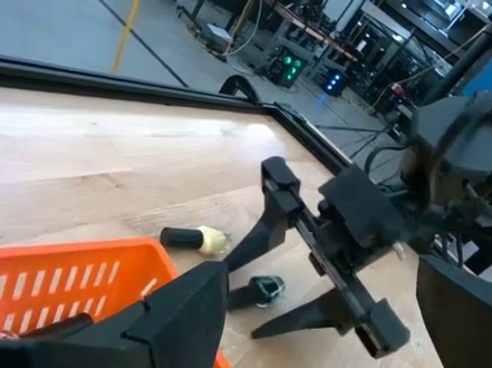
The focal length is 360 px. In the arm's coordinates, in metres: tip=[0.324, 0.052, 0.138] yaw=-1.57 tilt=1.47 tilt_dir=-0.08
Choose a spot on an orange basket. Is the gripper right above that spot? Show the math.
Orange basket: at (9, 289)
Where the gripper would land: below the image
Error right in the image ~ -0.083 m
Error up in the image ~ 0.032 m
Image right, in the arm's axes = (cos(yaw), sin(yaw)) = (cos(-1.57), sin(-1.57)) = (0.001, -1.000)
Image up, in the arm's axes = (-sin(yaw), cos(yaw)) = (1.000, 0.001)
Move = error right * image right + error up * image up = -0.083 * (0.001, -1.000) + 0.032 * (1.000, 0.001) = (0.032, 0.083) m
New position = tip + move = (0.324, 0.052) + (0.032, 0.083) = (0.356, 0.135) m
Distance to move = sqrt(0.032**2 + 0.083**2) = 0.089 m
Lined up (within 0.02 m)? 0.089 >= 0.02, so no
